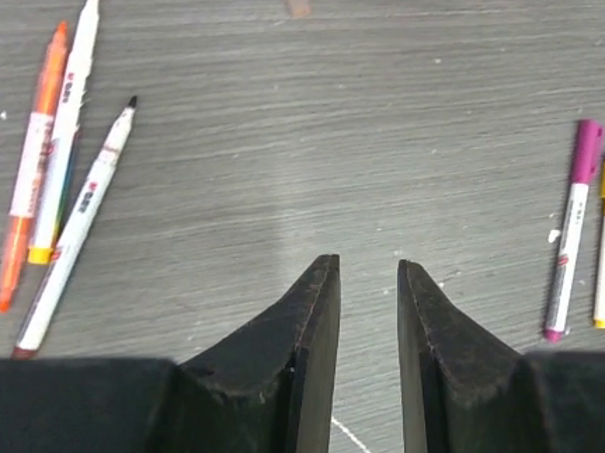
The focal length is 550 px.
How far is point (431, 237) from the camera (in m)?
0.321
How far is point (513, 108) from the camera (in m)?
0.338
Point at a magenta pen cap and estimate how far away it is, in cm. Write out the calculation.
Position in the image: (590, 136)
Edge pixels: (583, 182), (592, 121)
Size in the image = √((592 − 583)² + (182 − 121)²) = 62 px
Physical size ≈ 3.9 cm
Distance from the camera = focal length × physical size ÷ size in the image = 550 × 3.9 ÷ 62 = 34.6 cm
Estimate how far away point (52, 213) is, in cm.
25.4
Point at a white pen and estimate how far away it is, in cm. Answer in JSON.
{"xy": [59, 164], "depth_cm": 25.4}
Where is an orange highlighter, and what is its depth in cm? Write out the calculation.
Position in the image: (25, 197)
Edge pixels: (1, 312), (61, 23)
Size in the image = √((61 − 1)² + (312 − 23)²) = 295 px
Physical size ≈ 13.8 cm
Distance from the camera = focal length × physical size ÷ size in the image = 550 × 13.8 ÷ 295 = 25.7 cm
